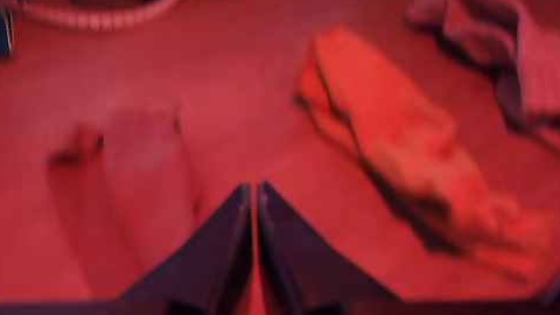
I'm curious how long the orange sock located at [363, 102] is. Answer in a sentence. It's about 22.5cm long.
